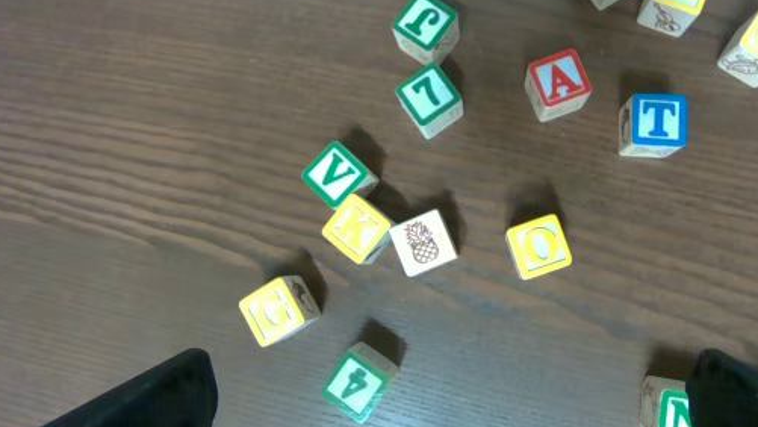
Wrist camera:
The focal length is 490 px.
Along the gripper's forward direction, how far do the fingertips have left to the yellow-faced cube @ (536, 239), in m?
Approximately 0.168 meters

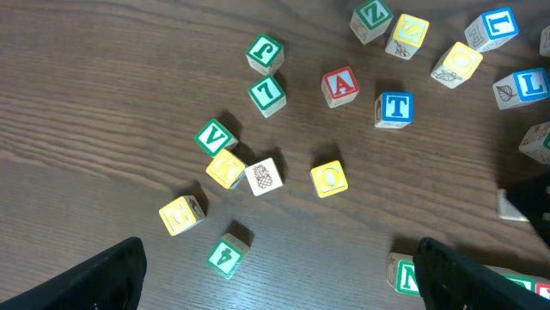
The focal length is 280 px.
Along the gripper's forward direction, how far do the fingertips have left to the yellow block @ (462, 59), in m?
Approximately 0.222 meters

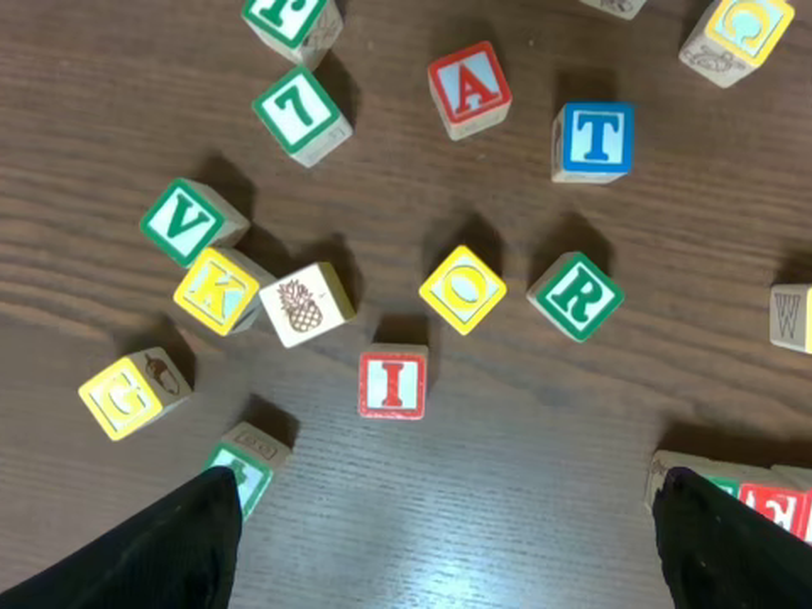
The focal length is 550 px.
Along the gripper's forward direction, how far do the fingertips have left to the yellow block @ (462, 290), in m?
Approximately 0.153 meters

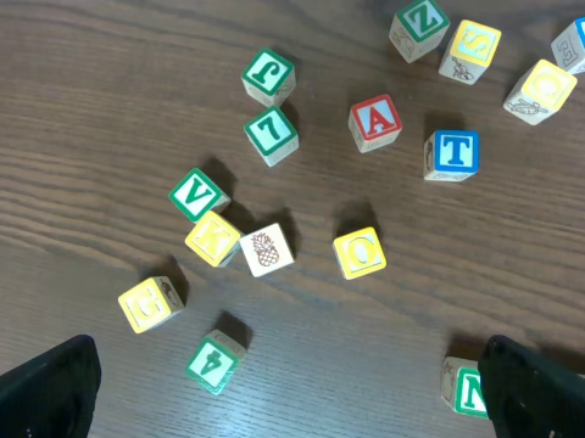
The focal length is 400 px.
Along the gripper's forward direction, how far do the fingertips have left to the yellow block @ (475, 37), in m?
Approximately 0.246 meters

